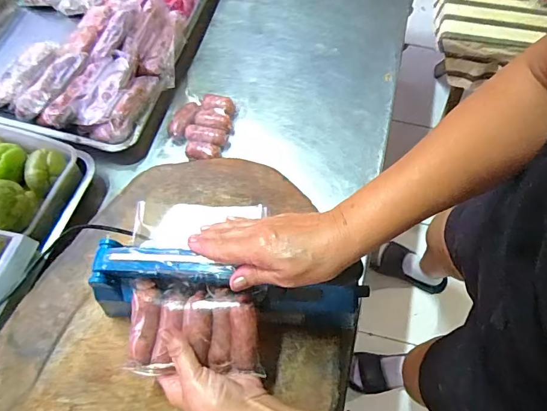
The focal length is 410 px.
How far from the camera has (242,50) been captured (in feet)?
2.658

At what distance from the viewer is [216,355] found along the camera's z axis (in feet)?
1.375

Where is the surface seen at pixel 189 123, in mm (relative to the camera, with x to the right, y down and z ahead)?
(-142, -140, 714)

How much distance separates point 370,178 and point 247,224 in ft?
1.089

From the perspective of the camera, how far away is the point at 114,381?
0.481m

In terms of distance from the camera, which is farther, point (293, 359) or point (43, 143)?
point (43, 143)

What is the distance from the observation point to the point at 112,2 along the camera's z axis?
782 mm

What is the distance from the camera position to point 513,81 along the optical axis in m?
0.325

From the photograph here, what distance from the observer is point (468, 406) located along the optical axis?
489 mm

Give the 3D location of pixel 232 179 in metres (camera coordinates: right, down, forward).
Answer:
(-0.058, -0.037, 0.595)

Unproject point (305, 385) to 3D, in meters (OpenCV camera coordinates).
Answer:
(0.038, 0.206, 0.466)

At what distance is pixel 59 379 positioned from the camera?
0.486 m

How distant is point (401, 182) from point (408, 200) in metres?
0.017

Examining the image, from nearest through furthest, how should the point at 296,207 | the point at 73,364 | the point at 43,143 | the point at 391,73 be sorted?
the point at 73,364 → the point at 296,207 → the point at 43,143 → the point at 391,73

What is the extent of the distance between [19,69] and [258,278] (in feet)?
1.954

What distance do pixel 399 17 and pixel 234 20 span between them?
0.337m

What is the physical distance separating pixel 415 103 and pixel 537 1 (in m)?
0.871

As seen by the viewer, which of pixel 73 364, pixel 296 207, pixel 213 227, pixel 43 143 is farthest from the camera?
pixel 43 143

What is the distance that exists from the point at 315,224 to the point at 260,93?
0.449m

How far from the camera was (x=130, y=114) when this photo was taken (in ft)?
2.234

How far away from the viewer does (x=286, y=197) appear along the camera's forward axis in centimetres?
58.1

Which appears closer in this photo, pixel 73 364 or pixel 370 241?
pixel 370 241

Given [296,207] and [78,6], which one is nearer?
[296,207]
